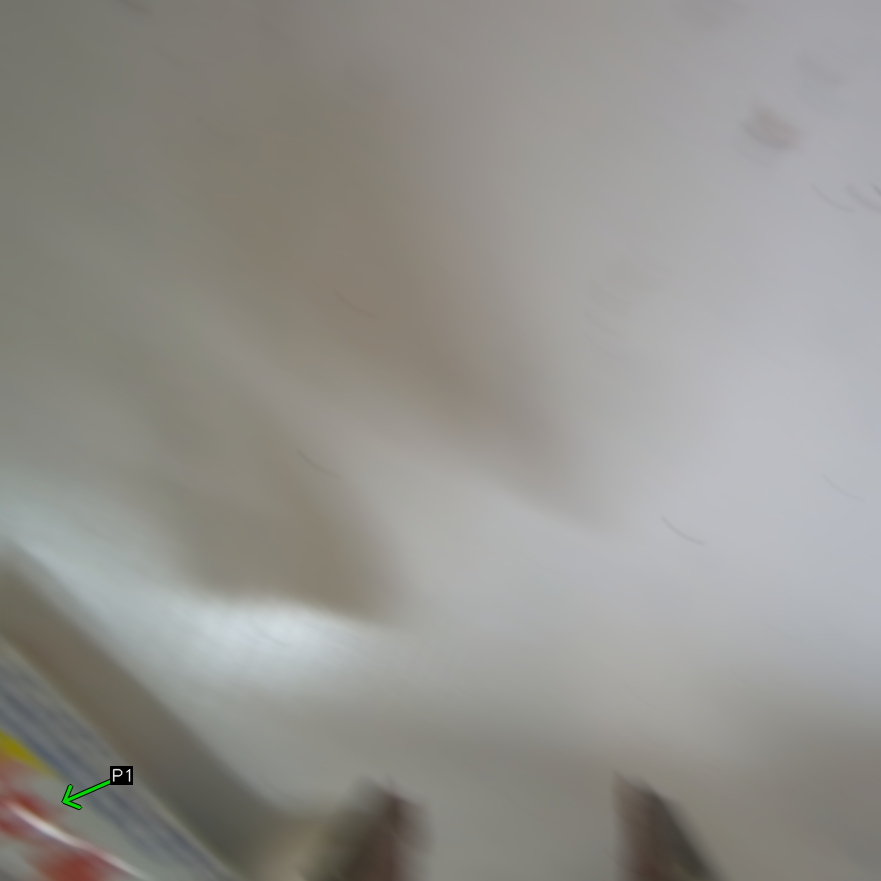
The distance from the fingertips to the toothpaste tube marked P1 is 2.8 inches.
